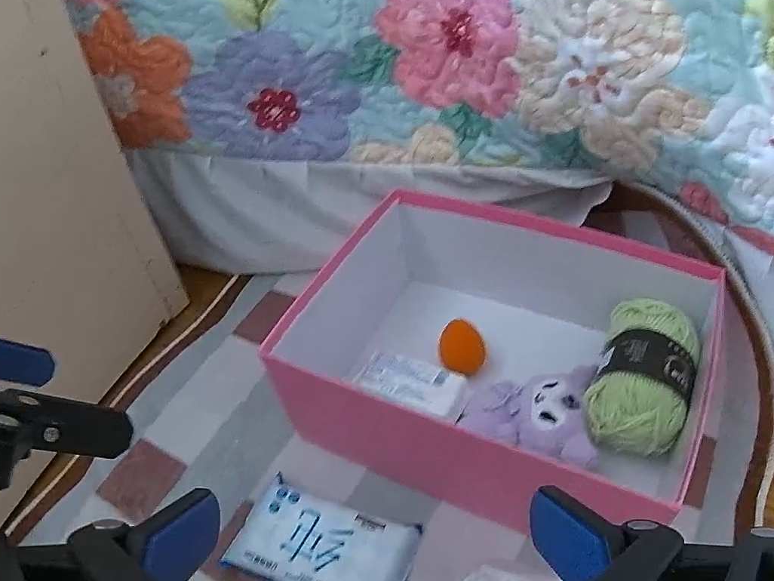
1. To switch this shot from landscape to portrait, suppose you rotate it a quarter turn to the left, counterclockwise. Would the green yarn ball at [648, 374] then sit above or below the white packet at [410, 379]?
above
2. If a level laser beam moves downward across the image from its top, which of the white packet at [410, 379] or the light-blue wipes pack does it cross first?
the white packet
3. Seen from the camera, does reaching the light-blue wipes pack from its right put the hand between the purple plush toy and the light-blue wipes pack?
yes
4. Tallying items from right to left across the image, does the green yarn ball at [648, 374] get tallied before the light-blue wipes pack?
yes
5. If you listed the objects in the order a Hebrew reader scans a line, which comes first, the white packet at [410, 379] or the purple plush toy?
the purple plush toy
